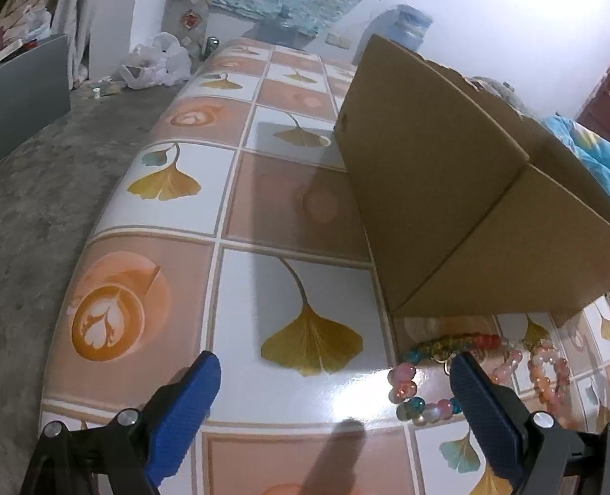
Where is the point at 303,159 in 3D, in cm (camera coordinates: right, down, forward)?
(-0.2, -7.4, 24.5)

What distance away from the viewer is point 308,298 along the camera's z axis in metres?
0.159

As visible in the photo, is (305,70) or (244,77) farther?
(305,70)

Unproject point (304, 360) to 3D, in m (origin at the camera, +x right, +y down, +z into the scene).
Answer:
(-0.001, 0.053, 0.134)

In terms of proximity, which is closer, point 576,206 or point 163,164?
point 576,206

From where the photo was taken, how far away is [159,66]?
4.062ft

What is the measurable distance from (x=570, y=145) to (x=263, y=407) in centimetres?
98.3

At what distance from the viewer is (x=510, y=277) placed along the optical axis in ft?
0.472

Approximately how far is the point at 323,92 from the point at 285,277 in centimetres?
31.8

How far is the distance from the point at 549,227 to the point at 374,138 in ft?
0.442

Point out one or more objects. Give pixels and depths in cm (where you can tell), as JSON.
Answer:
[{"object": "grey panel", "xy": [13, 103]}, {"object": "plastic bag", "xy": [160, 61], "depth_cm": 123.8}, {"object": "brown cardboard box", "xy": [455, 201], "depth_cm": 12.1}, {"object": "concrete floor", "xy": [3, 221]}, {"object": "tiled table", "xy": [283, 201], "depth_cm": 20.3}]

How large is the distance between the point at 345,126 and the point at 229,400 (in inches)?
9.54

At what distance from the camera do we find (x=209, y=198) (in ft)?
0.605

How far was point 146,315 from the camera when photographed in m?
0.124

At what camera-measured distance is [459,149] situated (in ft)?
0.387

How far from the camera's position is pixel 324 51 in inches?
69.71

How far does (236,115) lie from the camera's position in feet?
0.874

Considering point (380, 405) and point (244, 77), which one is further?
point (244, 77)
